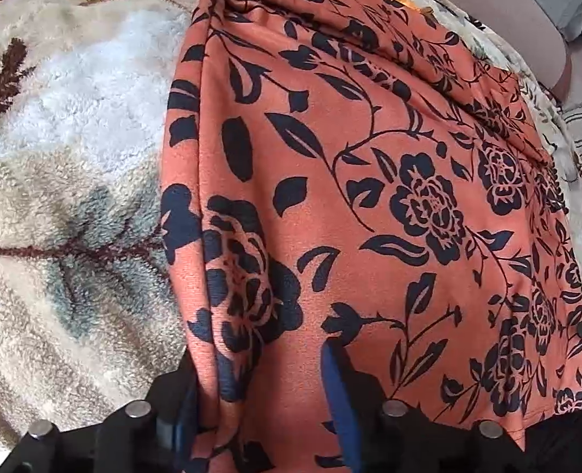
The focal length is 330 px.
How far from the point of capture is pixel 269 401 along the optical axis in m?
0.117

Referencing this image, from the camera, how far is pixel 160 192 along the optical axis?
0.123 m

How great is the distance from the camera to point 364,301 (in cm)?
14.7

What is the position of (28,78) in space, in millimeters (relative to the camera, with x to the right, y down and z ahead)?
(-124, -81, 111)

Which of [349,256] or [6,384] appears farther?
[349,256]

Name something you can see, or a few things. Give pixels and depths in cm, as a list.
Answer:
- orange floral cloth [373, 169]: 17.9 cm

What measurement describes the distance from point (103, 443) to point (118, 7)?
0.209m

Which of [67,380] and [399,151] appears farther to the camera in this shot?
[399,151]

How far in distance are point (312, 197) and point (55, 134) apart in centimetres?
11.8

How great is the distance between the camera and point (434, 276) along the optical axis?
0.177 metres

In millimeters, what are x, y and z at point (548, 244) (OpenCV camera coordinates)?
(302, 3, 303)

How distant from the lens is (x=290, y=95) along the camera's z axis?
155 millimetres

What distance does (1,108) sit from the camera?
0.100 meters

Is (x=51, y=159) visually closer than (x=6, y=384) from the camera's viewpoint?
No

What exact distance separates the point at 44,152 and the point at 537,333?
1.127ft

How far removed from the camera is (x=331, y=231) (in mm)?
150

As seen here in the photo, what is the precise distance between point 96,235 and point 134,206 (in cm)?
1.9

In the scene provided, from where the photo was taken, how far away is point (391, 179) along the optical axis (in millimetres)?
184
